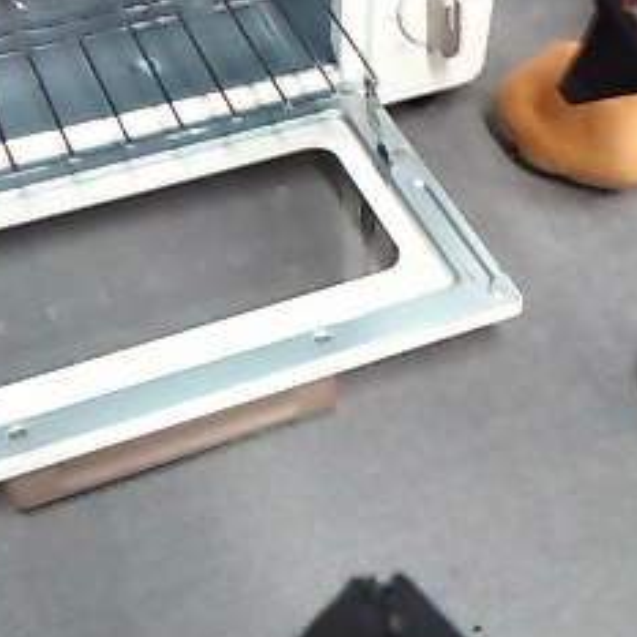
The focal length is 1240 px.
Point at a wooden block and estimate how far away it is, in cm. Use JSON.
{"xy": [64, 479], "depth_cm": 48.4}
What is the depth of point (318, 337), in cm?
49.0
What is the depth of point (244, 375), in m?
0.476
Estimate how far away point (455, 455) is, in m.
0.515
